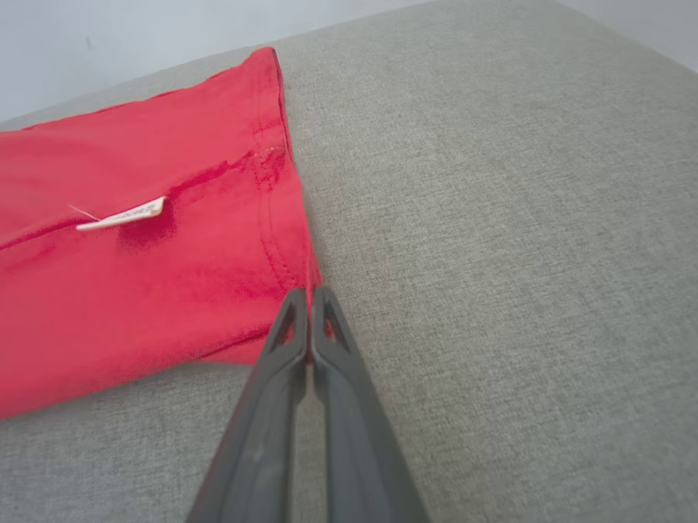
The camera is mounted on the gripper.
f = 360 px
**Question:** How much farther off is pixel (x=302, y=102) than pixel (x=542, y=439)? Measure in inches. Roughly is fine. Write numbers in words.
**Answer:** four inches

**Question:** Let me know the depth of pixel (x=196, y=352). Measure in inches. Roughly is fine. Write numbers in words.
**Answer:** four inches

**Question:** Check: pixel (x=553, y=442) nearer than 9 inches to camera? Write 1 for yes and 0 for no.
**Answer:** 1

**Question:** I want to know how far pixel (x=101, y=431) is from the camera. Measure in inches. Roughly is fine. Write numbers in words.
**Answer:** four inches

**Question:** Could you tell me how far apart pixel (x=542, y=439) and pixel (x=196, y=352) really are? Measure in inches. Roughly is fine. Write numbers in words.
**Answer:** four inches

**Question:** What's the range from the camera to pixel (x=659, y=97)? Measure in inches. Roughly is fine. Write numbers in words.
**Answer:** seven inches

